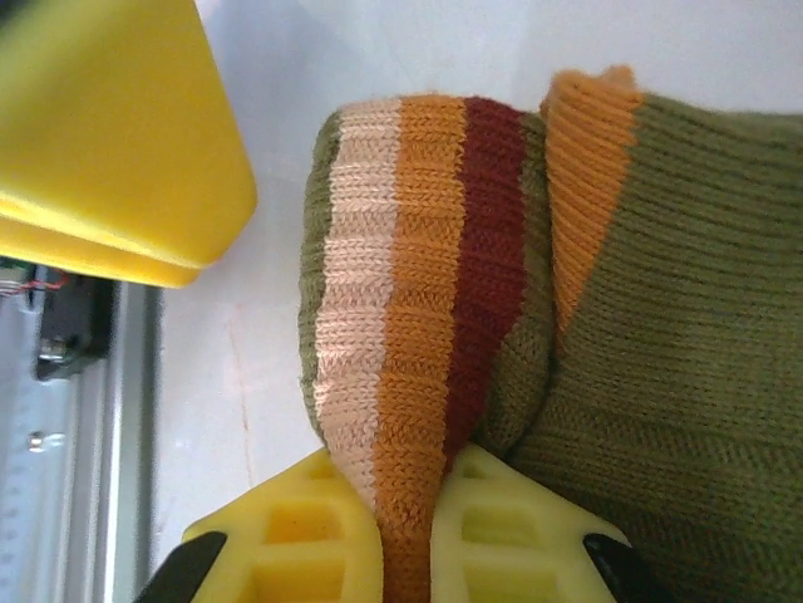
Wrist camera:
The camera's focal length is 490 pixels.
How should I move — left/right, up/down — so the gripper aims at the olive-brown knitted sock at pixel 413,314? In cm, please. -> 0.1 cm right; 3.8 cm up.
